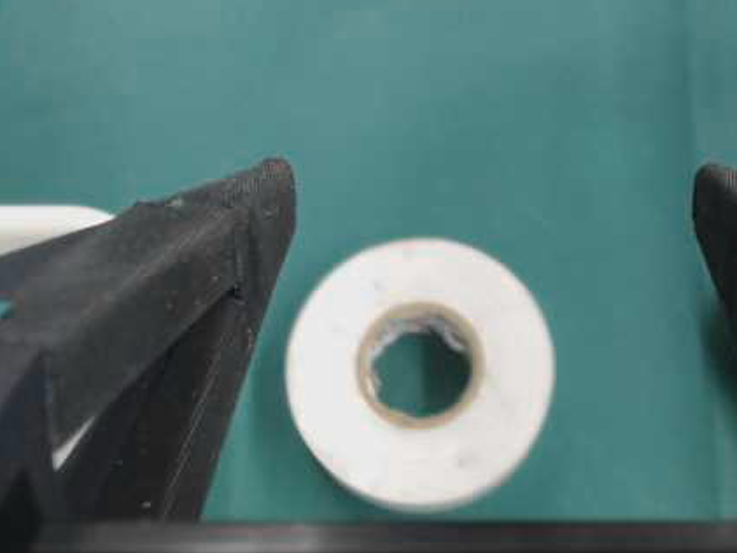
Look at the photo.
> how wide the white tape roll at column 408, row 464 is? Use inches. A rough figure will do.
3 in
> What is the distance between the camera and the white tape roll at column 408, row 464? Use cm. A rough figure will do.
31 cm
